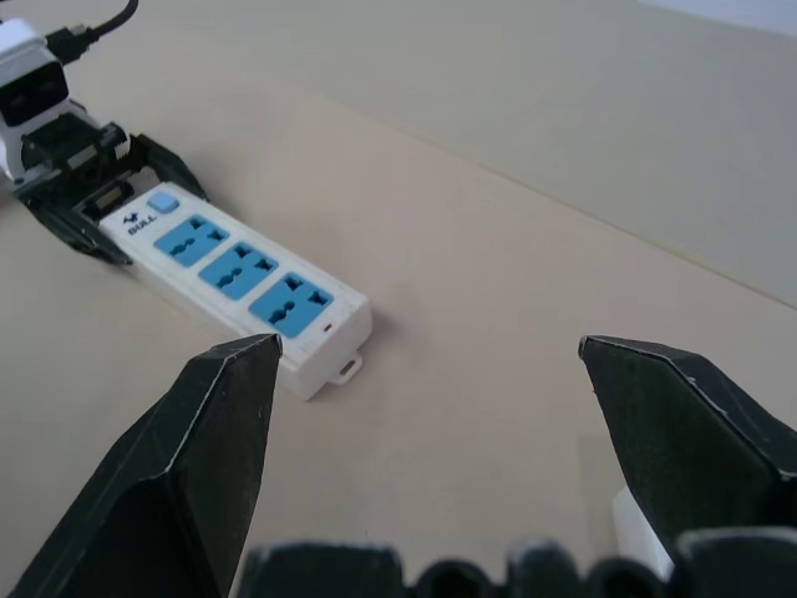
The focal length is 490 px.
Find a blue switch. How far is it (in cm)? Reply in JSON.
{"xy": [162, 202], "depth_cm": 29.3}
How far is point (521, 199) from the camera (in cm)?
35.3
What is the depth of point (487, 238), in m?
0.329
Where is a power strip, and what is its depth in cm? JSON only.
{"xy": [206, 261], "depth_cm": 26.7}
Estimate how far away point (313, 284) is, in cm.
25.4
